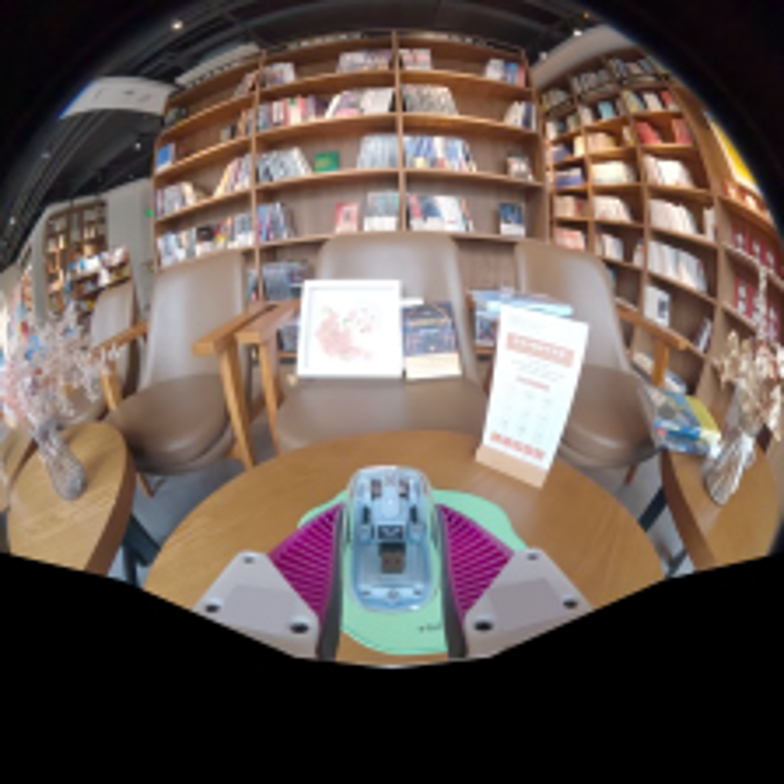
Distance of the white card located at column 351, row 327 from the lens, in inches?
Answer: Estimated at 33.9in.
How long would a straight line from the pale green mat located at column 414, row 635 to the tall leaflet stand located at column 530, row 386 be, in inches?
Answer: About 11.6in.
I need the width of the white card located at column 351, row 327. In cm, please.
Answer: I'd estimate 29.4cm.
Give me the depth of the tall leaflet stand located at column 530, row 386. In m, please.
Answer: 0.336m or so.
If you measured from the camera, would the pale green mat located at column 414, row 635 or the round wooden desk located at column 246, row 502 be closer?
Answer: The pale green mat is closer.
